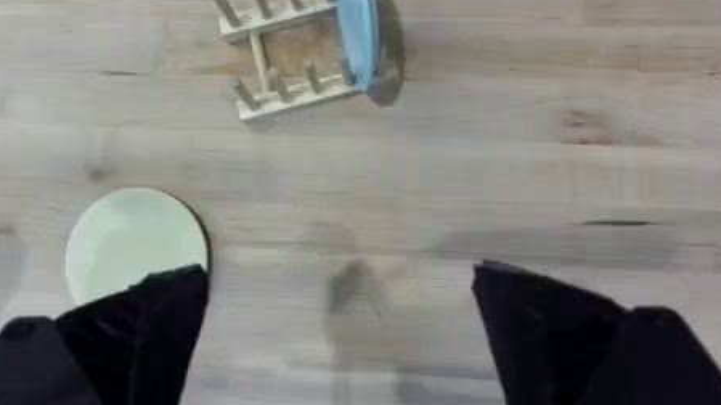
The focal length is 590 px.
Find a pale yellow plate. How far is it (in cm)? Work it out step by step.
Position in the image: (138, 233)
Edge pixels: (66, 256), (196, 220)
Span in the image = √((196 - 66)² + (256 - 220)²) = 135 px
True span ≈ 11.0 cm
Depth = focal length × true span / span in the image = 590 × 11.0 / 135 = 48.1 cm
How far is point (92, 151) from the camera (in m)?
0.48
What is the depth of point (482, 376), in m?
0.44
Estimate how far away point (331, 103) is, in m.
0.46
